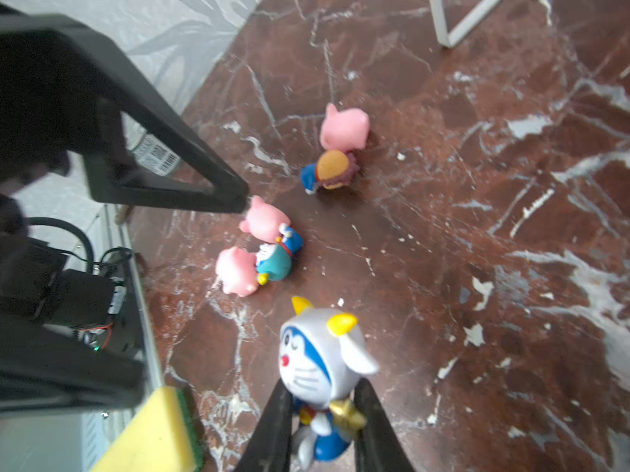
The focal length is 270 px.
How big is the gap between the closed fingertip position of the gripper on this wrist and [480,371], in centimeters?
9.3

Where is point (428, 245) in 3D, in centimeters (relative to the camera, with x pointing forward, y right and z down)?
(17.1, 7.3, 0.6)

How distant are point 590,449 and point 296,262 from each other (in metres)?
0.187

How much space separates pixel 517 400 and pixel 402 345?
0.185ft

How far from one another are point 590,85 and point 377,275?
0.533 feet

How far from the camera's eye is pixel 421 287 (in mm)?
163

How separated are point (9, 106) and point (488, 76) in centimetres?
25.6

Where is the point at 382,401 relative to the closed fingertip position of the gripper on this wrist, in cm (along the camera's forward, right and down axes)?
(5.9, 3.8, 3.8)

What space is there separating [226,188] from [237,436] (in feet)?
0.588

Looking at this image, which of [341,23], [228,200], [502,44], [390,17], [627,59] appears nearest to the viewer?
[228,200]

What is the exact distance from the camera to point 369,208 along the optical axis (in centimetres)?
20.6

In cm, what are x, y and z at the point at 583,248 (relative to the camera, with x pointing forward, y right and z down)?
(12.8, 13.2, 0.6)

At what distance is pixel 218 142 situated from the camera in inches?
15.48

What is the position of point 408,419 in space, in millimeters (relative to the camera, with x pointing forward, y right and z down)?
(143, 51, 93)

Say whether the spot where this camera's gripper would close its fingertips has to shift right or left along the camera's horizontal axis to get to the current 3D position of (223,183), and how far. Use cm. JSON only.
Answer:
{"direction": "left", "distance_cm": 3.9}

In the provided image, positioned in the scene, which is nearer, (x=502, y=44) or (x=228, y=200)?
(x=228, y=200)

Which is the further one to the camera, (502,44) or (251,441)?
(502,44)

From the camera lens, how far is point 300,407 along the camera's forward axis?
8.3cm

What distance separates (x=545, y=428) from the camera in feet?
0.373

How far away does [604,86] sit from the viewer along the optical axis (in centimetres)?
14.8

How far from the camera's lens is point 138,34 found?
0.494 metres

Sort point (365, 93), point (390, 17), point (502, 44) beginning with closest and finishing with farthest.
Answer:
point (502, 44)
point (365, 93)
point (390, 17)

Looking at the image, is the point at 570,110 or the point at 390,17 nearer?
the point at 570,110

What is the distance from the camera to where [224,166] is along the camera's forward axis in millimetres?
111

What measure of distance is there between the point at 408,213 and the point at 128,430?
0.933 feet

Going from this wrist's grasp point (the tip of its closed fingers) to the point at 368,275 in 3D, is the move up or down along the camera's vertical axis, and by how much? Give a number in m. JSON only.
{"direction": "up", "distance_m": 0.025}

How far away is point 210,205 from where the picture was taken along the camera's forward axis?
12.3cm
